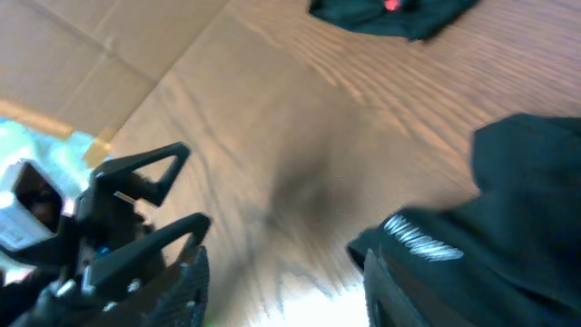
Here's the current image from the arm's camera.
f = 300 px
nearest to cam (the spot at pixel (293, 289)|the spot at pixel (54, 157)): The spot at pixel (293, 289)
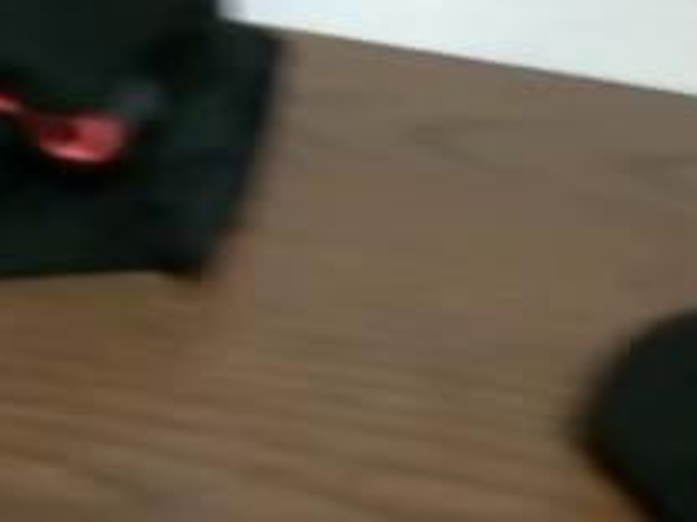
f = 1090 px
nearest to cam (the spot at pixel (105, 346)|the spot at pixel (490, 51)): The spot at pixel (105, 346)
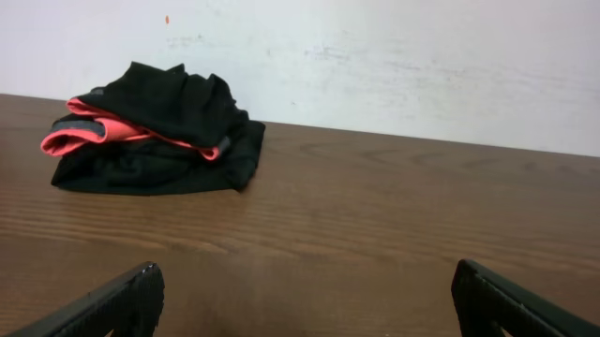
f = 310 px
nearest to cam (the spot at pixel (85, 289)|the spot at pixel (458, 59)): The spot at pixel (85, 289)
